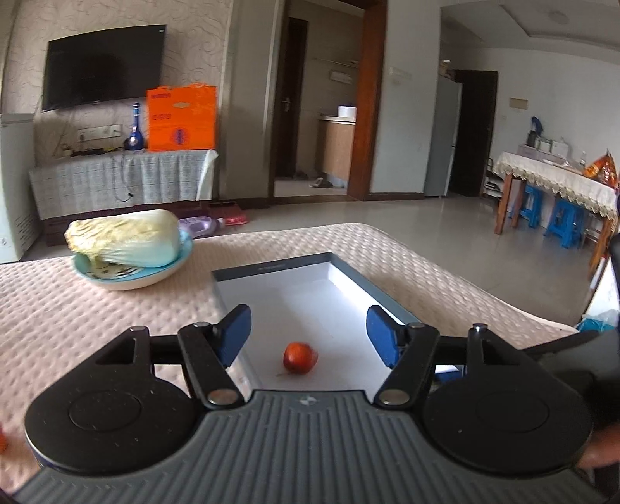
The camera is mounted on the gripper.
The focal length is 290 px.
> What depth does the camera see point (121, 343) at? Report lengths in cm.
The camera is separated from point (121, 343) by 8 centimeters.
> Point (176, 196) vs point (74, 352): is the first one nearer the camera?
No.
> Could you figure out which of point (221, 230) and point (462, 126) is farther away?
As for point (221, 230) and point (462, 126), the farther away is point (462, 126).
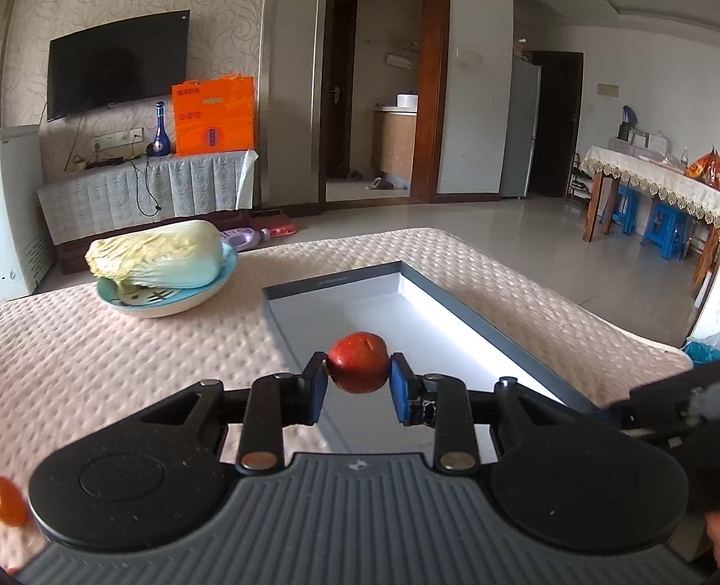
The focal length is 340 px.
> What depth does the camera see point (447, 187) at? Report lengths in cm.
The camera is separated from point (447, 187) by 271 centimeters.
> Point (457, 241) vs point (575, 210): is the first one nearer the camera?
Yes.
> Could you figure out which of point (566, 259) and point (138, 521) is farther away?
As for point (566, 259) and point (138, 521), the farther away is point (566, 259).
